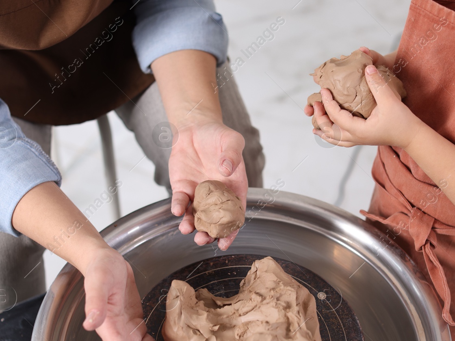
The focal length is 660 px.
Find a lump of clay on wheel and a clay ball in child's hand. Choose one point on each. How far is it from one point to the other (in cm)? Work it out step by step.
Lump of clay on wheel: at (248, 327), depth ≈ 67.5 cm
Clay ball in child's hand: at (351, 84), depth ≈ 69.5 cm
Difference across the image ≈ 27.3 cm
Depth difference = 69.5 - 67.5 = 2.0 cm
Straight-line distance = sqrt(difference across the image^2 + depth difference^2) = sqrt(27.3^2 + 2.0^2) = 27.4 cm
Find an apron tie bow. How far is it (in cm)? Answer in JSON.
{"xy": [424, 245], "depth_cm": 74.5}
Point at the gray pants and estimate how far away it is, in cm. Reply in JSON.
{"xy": [18, 259], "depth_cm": 86.2}
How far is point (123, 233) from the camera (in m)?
0.793
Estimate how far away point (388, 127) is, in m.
0.675
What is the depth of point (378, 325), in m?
0.763
